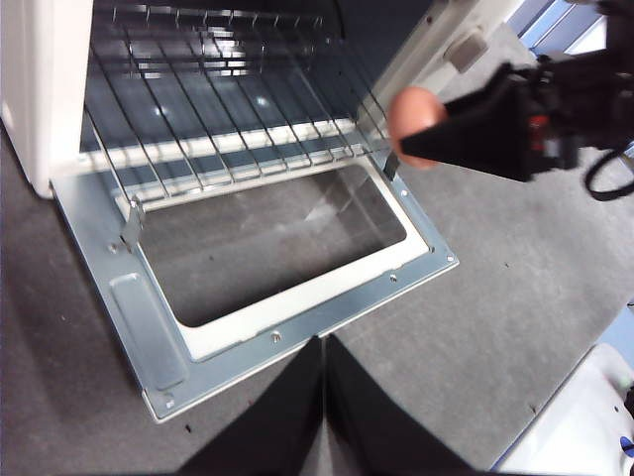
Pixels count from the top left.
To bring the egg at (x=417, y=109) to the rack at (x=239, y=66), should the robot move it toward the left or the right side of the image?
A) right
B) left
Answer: B) left
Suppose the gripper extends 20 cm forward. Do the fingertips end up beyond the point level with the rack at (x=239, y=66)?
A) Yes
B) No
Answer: B) No
